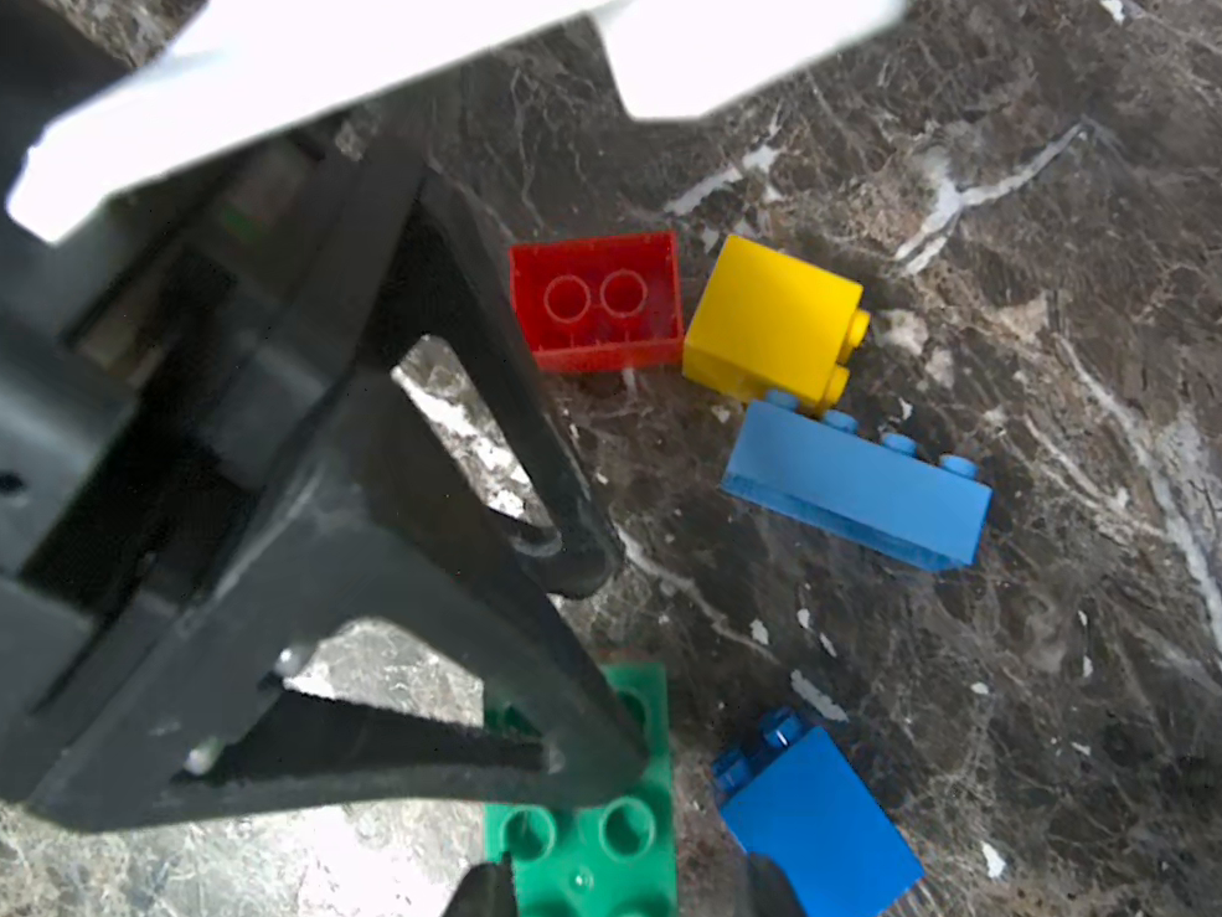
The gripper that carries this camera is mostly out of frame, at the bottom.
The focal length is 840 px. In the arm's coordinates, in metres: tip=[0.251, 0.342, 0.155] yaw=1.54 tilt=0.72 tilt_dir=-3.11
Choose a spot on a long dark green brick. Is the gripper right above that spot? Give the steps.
Long dark green brick: at (596, 897)
Where the gripper would land: (624, 832)
Error right in the picture ~ -0.005 m
Error up in the picture ~ -0.009 m
Picture right, in the arm's axes = (cos(yaw), sin(yaw)) = (cos(1.54), sin(1.54)) = (0.031, 1.000)
Picture up, in the arm's axes = (-sin(yaw), cos(yaw)) = (-1.000, 0.031)
Move = error right * picture right + error up * picture up = -0.005 * (0.031, 1.000) + (-0.009) * (-1.000, 0.031) = (0.009, -0.005) m
Goal = tip + move = (0.251, 0.342) + (0.009, -0.005) = (0.260, 0.337) m
Length of the move = sqrt(0.009**2 + (-0.005)**2) = 0.010 m
Lined up (within 0.02 m)? 0.010 < 0.02, so yes
